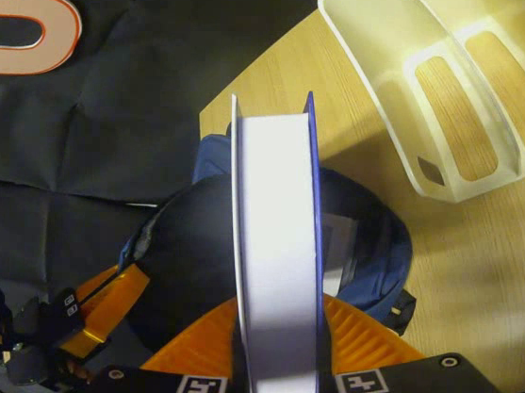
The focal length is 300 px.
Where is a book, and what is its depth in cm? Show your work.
Position in the image: (277, 244)
Endpoints: (234, 273), (323, 269)
Span in the image = √((323 − 234)² + (273 − 269)²) = 89 px
Physical span ≈ 3.8 cm
Distance = focal length × physical span ÷ span in the image = 300 × 3.8 ÷ 89 = 12.8 cm
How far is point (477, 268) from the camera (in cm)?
25.9
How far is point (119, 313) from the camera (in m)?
0.227
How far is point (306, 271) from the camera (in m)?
0.121
